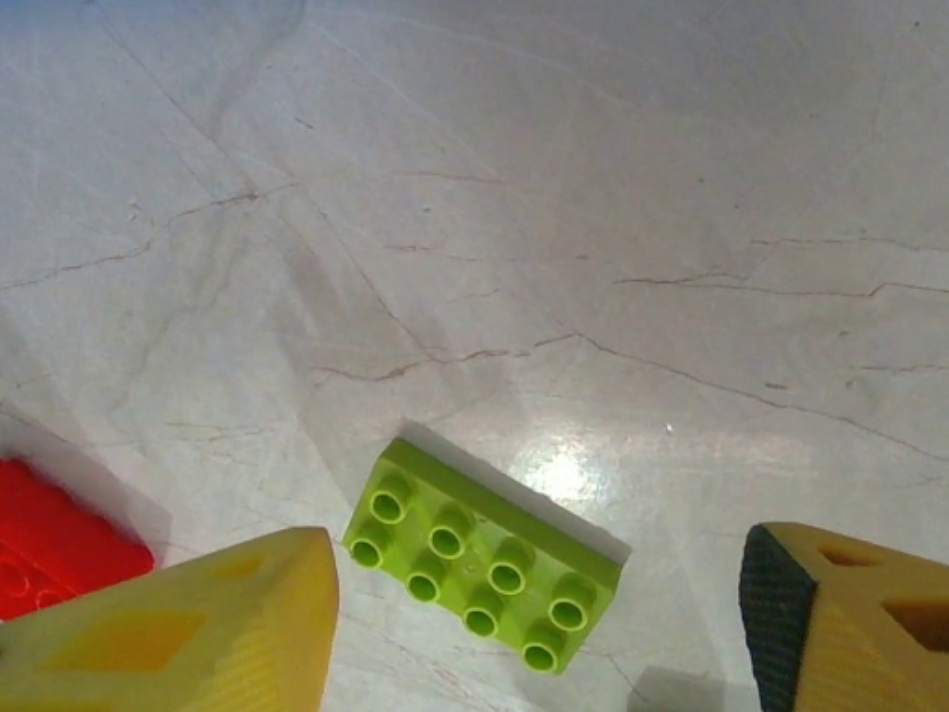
Input: Range to the lime-green plastic brick at (526, 586)? A rough figure will do.
Output: That's 171 millimetres.
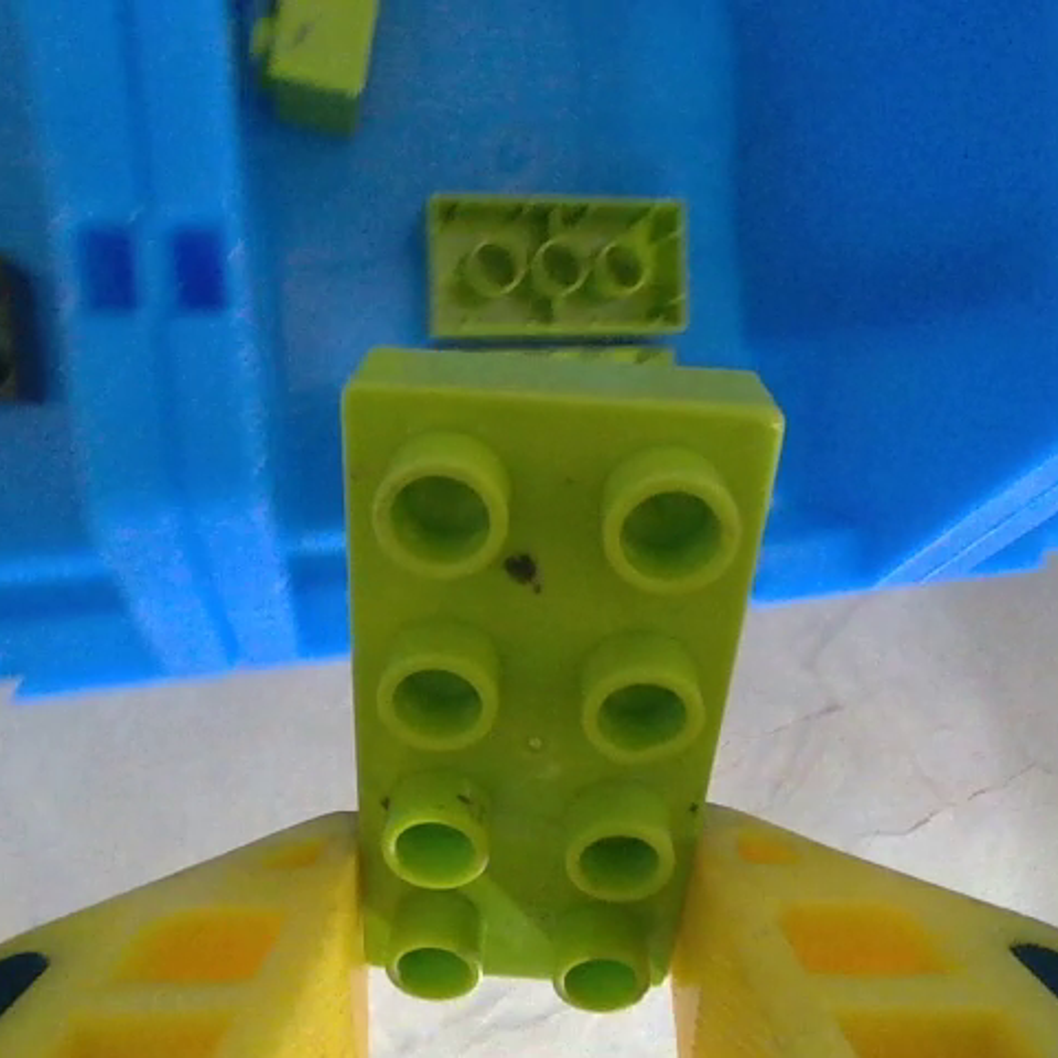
Input: Range to the green lego at (554, 516)? A rough figure will do.
Output: That's 65 millimetres.
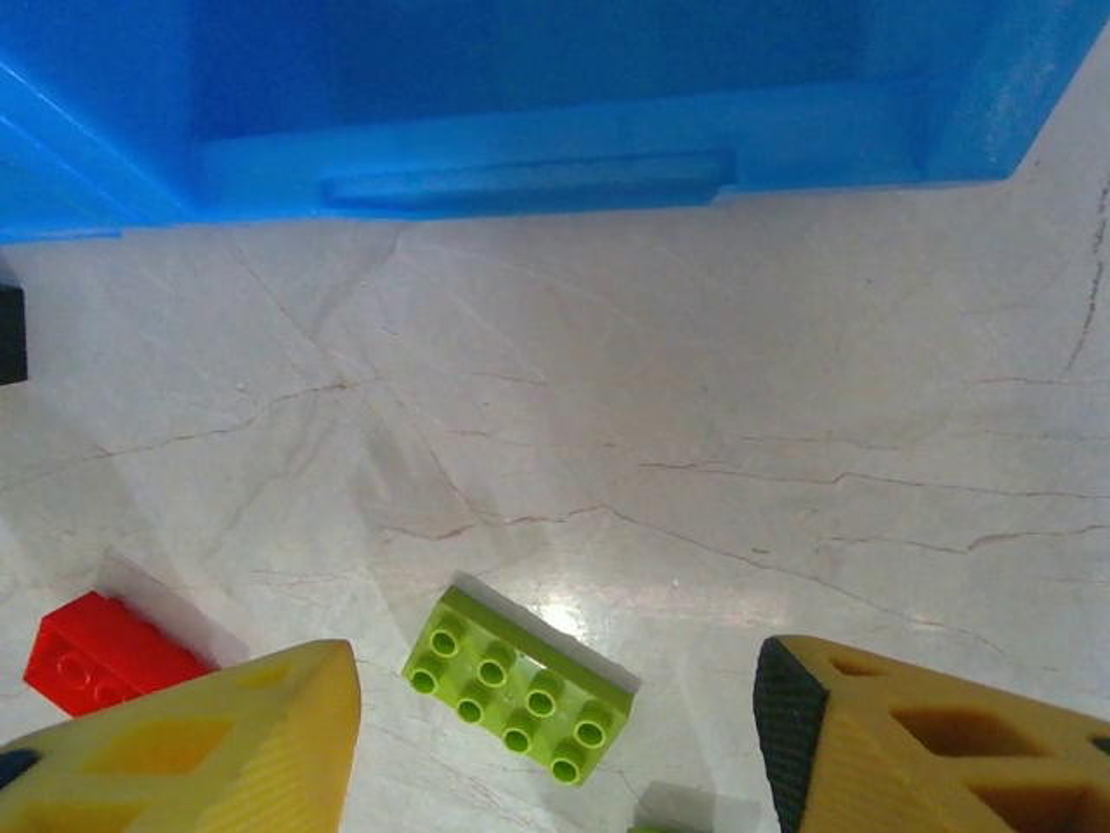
Input: Range to the bright blue shallow plastic tray at (151, 111)? A rough figure will do.
Output: That's 130 millimetres.
